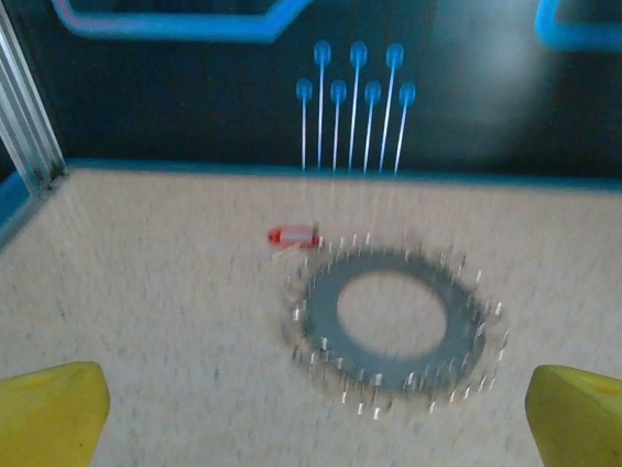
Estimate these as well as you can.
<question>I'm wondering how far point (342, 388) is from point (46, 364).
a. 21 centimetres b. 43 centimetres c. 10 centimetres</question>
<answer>a.</answer>
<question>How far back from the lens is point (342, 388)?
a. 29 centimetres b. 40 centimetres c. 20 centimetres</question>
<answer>a.</answer>
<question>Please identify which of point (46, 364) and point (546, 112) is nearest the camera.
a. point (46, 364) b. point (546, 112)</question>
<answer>a.</answer>
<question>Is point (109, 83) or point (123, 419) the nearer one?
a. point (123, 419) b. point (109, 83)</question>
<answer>a.</answer>
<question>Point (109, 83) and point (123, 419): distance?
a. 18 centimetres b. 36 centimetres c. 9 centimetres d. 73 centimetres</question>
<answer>b.</answer>
